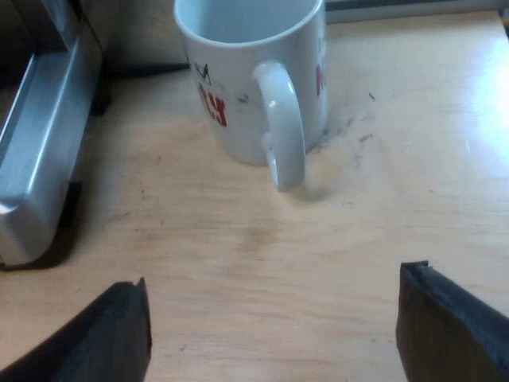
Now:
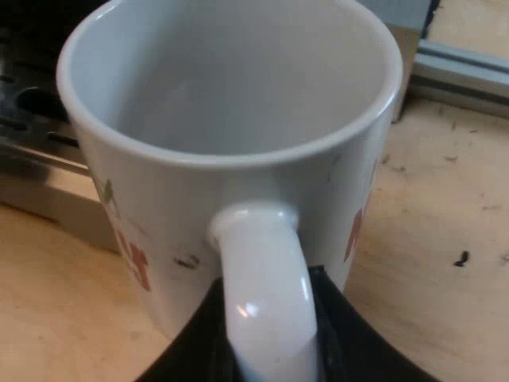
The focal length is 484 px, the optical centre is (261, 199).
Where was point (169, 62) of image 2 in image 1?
out of view
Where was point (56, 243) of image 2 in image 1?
out of view
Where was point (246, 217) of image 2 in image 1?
moved
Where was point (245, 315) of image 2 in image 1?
moved
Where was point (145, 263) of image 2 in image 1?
moved
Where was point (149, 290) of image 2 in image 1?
moved
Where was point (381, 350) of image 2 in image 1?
on the gripper
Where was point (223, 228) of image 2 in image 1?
moved
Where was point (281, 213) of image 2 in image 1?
moved
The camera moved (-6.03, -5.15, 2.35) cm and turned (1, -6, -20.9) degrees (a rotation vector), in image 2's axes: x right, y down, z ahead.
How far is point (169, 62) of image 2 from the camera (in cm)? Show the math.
Match in image 1: out of view, so can't triangulate
Depth by eye ~ 15.7 cm
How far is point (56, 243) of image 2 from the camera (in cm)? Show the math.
Match in image 1: out of view, so can't triangulate
Depth by eye ~ 30.4 cm
